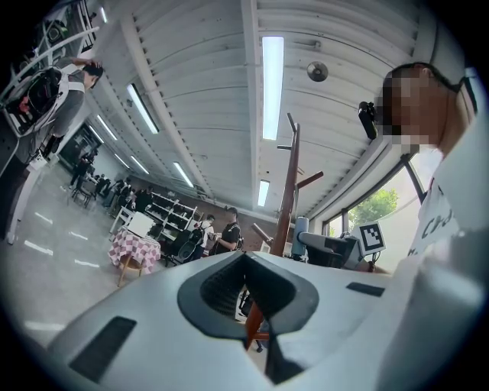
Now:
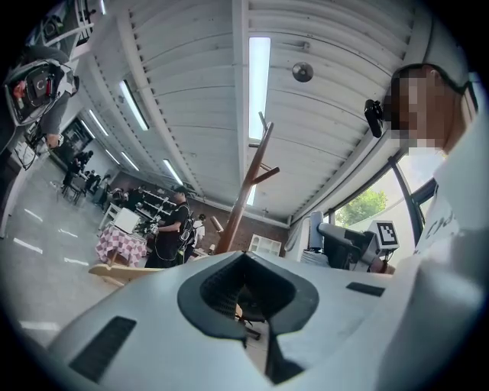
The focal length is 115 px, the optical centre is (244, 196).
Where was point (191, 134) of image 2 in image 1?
[202, 137]
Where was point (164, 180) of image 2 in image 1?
[174, 183]
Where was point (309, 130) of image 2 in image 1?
[323, 130]
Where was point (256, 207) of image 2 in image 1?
[267, 208]
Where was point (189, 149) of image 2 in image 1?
[199, 151]
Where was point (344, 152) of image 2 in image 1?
[357, 151]
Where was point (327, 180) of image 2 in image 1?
[340, 180]
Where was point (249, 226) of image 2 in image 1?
[260, 227]
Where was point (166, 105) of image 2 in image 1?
[176, 108]
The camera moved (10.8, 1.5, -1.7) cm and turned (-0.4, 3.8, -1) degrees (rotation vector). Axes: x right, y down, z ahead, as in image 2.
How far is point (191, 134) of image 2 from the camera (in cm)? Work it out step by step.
In image 1: (202, 137)
Lens distortion: too large to triangulate
Depth ≈ 229.0 cm
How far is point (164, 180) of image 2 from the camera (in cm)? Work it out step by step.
In image 1: (174, 183)
Lens distortion: too large to triangulate
Depth ≈ 431.9 cm
